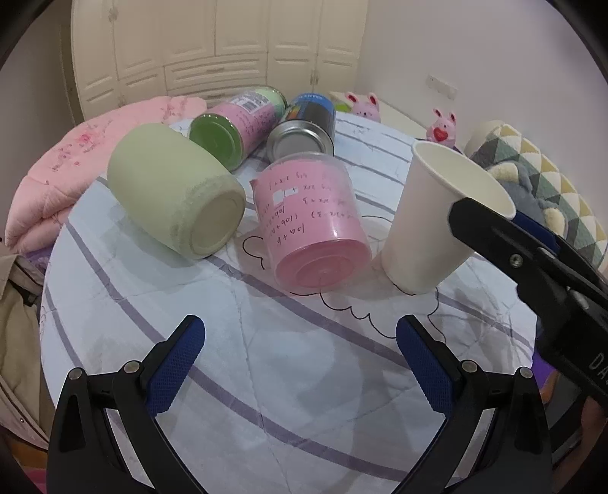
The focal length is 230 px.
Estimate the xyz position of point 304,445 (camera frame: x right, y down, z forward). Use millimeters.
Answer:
(3, 97, 86)

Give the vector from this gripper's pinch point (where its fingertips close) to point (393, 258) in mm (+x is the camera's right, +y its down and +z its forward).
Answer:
(62, -29, 15)

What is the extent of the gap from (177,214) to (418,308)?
0.532 feet

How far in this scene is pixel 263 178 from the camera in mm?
139

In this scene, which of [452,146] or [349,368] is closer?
[349,368]

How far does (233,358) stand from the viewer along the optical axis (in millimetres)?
114

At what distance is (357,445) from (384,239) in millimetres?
149

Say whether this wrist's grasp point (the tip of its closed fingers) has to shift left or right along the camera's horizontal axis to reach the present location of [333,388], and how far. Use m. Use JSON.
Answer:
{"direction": "right", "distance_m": 0.018}

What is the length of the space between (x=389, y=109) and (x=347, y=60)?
0.695 metres

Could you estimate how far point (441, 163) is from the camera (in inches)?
4.91

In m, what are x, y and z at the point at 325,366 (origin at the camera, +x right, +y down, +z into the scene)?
(0.014, 0.063, 0.116)

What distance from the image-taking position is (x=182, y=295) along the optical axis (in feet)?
0.439

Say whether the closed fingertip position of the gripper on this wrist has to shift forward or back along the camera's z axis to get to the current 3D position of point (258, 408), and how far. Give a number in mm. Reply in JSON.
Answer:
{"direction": "back", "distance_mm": 33}

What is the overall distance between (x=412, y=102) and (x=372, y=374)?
159.7 centimetres

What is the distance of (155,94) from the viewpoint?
123.3 cm

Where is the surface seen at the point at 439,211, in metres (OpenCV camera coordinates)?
(0.068, -0.018, 0.098)

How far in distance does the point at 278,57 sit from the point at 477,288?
1.936 meters

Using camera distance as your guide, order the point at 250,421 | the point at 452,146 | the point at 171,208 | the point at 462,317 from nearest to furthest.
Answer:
the point at 250,421, the point at 171,208, the point at 462,317, the point at 452,146

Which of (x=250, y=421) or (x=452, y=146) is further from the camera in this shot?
(x=452, y=146)

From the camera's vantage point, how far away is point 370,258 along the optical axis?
0.409ft

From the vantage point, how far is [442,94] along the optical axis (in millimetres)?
900

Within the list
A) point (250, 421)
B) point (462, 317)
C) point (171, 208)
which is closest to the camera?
point (250, 421)

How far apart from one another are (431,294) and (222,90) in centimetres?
192.4

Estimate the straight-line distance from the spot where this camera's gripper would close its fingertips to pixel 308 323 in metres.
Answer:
0.010

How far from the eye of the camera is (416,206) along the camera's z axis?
110 mm

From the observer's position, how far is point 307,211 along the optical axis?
0.116 metres

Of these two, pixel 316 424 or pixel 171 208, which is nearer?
pixel 316 424
